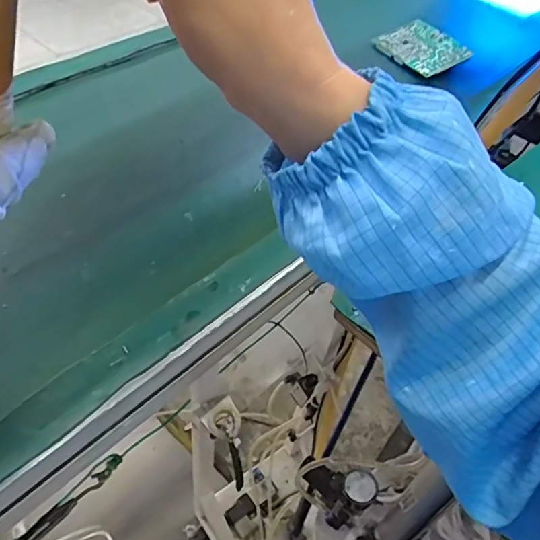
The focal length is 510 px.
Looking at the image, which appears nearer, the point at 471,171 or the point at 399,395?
the point at 471,171

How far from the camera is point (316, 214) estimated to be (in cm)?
20.3

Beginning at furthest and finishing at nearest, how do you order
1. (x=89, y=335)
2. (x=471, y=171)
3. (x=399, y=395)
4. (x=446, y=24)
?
(x=446, y=24)
(x=89, y=335)
(x=399, y=395)
(x=471, y=171)

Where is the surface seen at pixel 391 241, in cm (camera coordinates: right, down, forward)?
(4.5, -1.1, 19.0)

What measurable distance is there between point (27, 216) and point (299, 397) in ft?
1.75

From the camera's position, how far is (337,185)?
0.643ft

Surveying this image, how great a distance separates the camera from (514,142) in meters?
1.56

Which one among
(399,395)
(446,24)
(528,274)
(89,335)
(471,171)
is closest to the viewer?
(471,171)

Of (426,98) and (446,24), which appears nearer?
(426,98)

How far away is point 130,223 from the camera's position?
0.53 m

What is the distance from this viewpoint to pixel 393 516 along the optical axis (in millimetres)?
591

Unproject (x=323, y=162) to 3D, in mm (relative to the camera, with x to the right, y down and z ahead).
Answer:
(21, -42, 196)

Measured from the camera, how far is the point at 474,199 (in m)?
0.19

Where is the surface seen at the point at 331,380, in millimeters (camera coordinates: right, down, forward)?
(94, 170, 773)

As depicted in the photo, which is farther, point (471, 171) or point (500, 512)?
point (500, 512)

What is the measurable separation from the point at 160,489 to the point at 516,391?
105.5 cm

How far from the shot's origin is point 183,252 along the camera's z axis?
19.57 inches

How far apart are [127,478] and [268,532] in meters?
0.35

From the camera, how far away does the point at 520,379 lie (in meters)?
0.22

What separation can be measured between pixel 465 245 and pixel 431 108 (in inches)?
2.16

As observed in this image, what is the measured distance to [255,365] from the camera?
124.6cm

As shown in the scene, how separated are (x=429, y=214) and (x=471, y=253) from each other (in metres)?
0.03

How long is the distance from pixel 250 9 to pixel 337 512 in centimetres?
57.3
